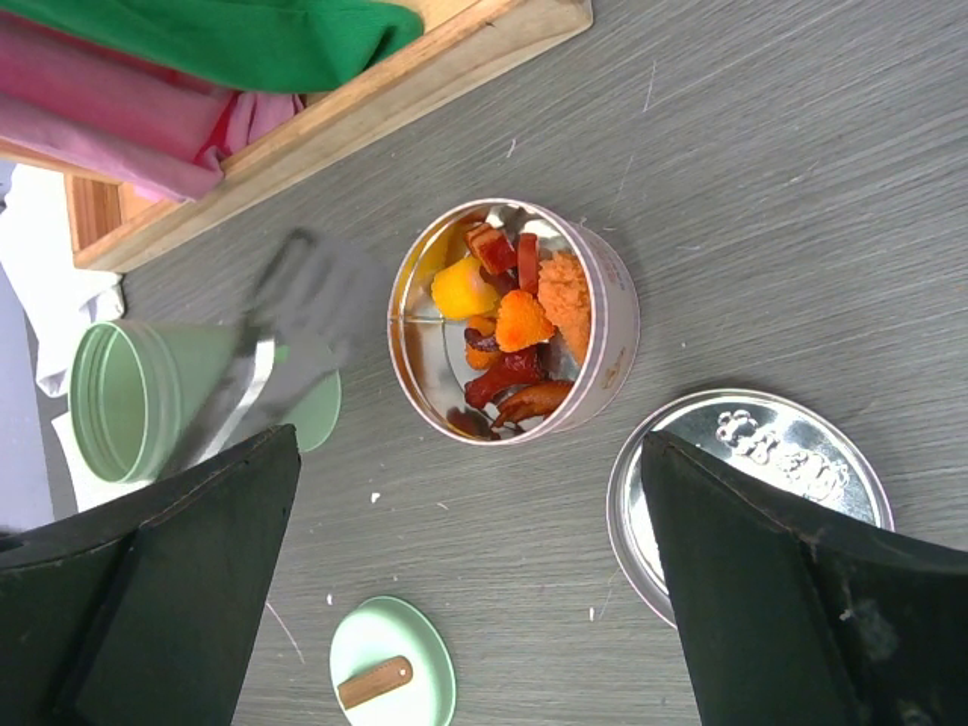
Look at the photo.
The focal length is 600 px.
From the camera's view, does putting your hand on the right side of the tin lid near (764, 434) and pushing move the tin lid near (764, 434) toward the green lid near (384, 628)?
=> yes
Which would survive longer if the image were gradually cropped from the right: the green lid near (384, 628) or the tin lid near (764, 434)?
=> the green lid
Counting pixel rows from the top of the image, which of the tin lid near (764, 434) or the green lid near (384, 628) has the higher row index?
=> the green lid
